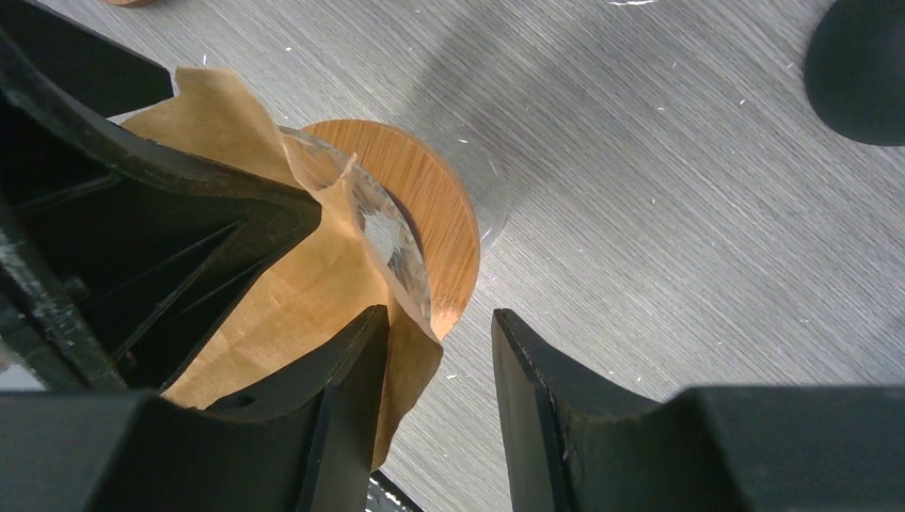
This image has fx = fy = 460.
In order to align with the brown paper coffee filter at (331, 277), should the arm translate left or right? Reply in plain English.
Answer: With the gripper as reference, the brown paper coffee filter at (331, 277) sits to the left.
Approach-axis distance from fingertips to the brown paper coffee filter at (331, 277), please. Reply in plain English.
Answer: The along-axis distance from the fingertips to the brown paper coffee filter at (331, 277) works out to 0.8in.
